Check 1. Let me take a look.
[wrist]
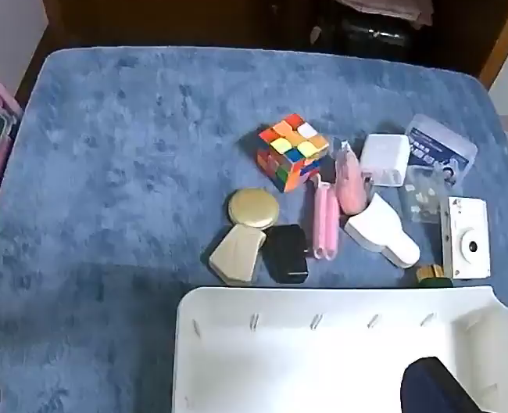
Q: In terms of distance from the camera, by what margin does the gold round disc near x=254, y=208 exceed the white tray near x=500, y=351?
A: The gold round disc near x=254, y=208 is farther from the camera than the white tray near x=500, y=351 by 9.7 cm.
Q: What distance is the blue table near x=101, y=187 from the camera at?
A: The camera is separated from the blue table near x=101, y=187 by 50.8 cm.
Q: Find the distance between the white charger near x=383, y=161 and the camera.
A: The white charger near x=383, y=161 sits 52.4 cm from the camera.
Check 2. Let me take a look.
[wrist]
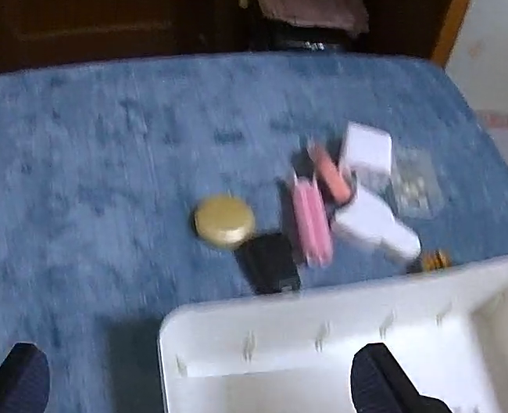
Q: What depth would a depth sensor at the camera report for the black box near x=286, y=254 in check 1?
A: The camera is separated from the black box near x=286, y=254 in check 1 by 46.8 cm.
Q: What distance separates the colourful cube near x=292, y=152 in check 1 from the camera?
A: Along the camera's viewing axis, the colourful cube near x=292, y=152 in check 1 is 49.3 cm out.
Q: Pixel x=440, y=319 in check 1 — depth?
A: From where the picture was taken, pixel x=440, y=319 in check 1 is about 44.5 cm away.
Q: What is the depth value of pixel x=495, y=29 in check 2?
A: The scene depth at pixel x=495, y=29 in check 2 is 90.3 cm.
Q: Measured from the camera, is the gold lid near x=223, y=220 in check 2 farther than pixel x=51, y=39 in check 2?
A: nope
